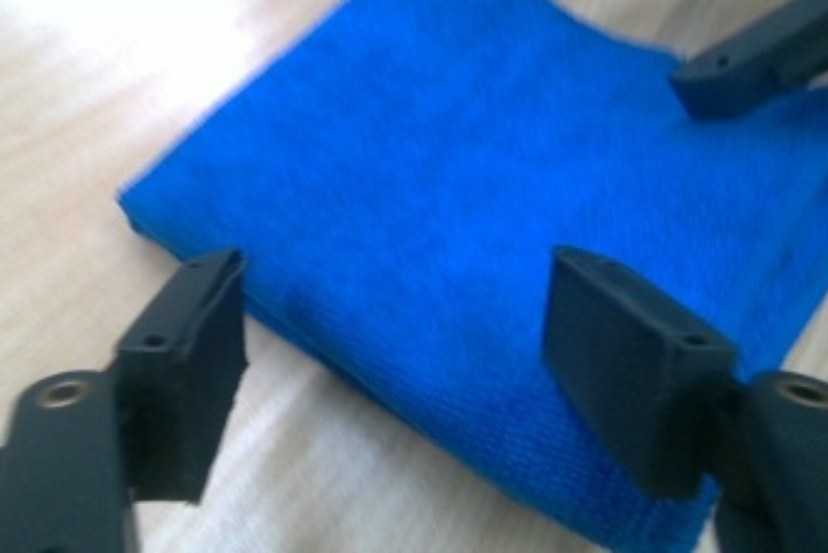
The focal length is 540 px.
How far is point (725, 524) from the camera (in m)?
0.060
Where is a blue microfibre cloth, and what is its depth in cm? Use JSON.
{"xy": [462, 137], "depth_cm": 16.1}
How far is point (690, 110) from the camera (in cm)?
15.4
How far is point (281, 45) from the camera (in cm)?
21.3
